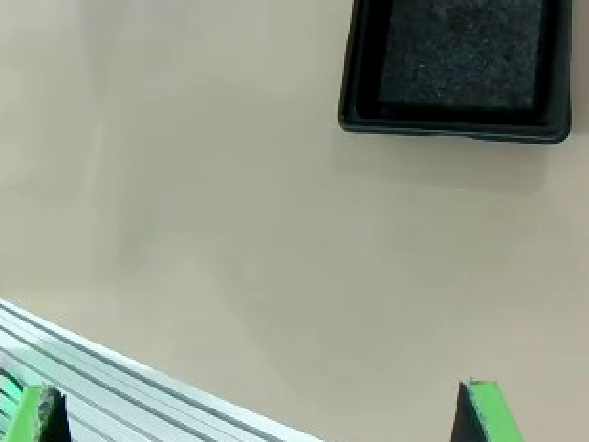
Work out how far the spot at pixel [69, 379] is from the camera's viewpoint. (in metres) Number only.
0.816
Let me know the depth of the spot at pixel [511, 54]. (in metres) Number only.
0.362
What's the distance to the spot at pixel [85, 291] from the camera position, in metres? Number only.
0.576
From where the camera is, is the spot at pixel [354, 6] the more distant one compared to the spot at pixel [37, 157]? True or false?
False
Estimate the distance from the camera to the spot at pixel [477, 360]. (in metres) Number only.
0.372
